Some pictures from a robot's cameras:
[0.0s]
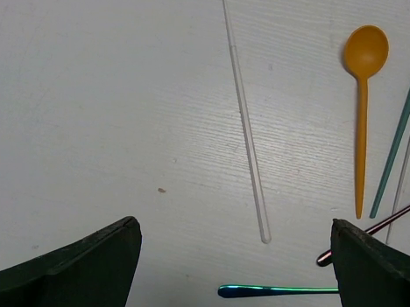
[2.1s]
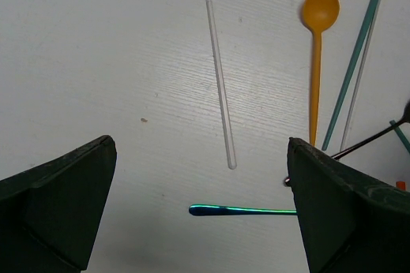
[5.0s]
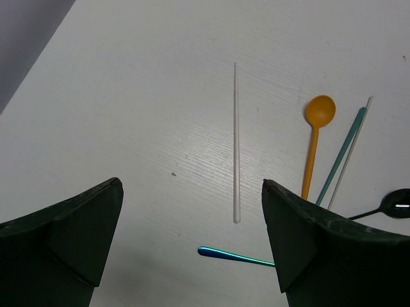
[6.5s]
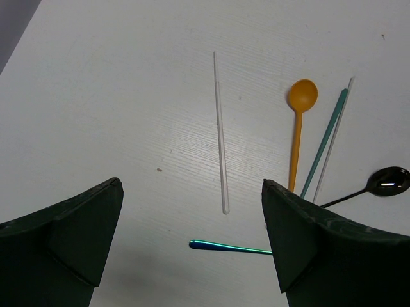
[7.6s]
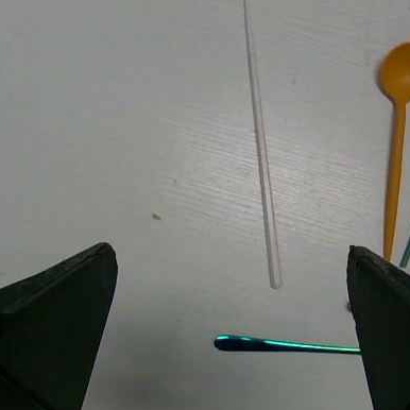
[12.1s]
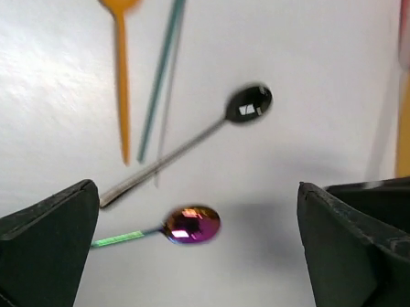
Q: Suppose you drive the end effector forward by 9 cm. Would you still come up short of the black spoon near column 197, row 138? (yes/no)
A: yes
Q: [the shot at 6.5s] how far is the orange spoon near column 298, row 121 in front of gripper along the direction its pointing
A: It's 18.3 cm.
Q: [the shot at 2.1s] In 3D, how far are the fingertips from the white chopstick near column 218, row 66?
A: Estimated at 19.5 cm.
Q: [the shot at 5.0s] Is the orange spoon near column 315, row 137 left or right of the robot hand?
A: Right!
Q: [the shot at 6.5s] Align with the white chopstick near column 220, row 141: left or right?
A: Easy: right.
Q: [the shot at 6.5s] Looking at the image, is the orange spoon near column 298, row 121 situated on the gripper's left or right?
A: Looks like right.
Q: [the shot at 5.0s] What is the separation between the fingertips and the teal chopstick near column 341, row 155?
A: My estimate: 29.4 cm.
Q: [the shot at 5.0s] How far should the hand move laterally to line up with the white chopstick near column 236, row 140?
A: 5.4 cm right or so.
